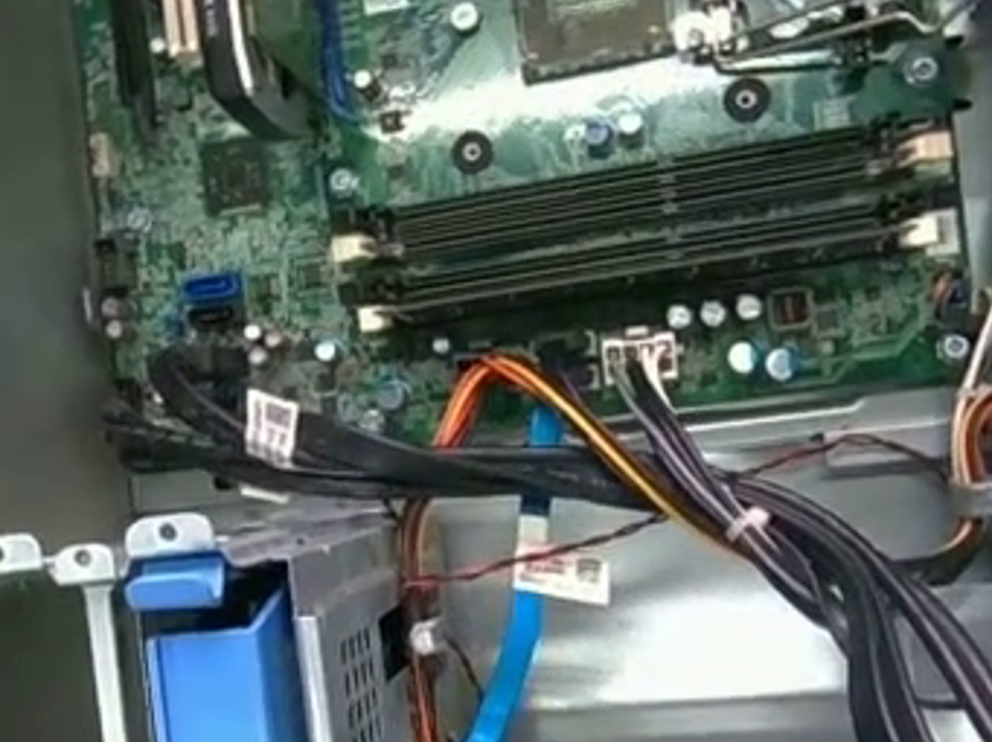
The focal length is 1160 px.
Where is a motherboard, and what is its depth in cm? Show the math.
Location: (466, 68)
Opposite edges: (88, 109), (955, 109)
Apparent size = 955 - 88 = 867 px
Real size ≈ 24.9 cm
Depth = focal length × real size / apparent size = 1160 × 24.9 / 867 = 33.3 cm
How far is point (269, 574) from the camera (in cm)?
22.1
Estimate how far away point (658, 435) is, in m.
0.274
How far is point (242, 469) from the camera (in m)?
0.296
